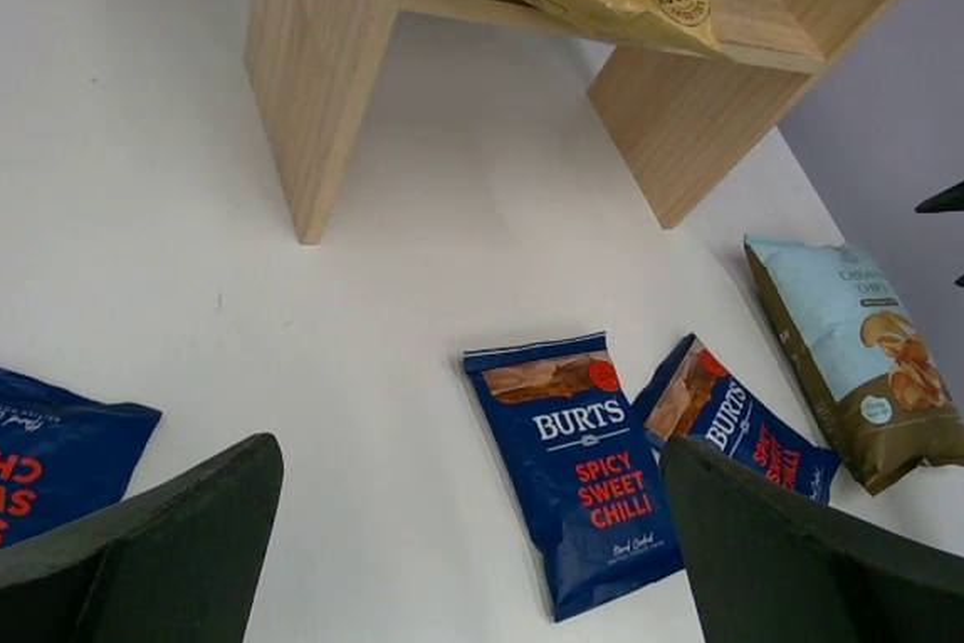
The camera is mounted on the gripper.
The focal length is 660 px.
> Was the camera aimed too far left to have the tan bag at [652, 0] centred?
yes
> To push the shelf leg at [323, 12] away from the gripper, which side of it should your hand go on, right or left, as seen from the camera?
right
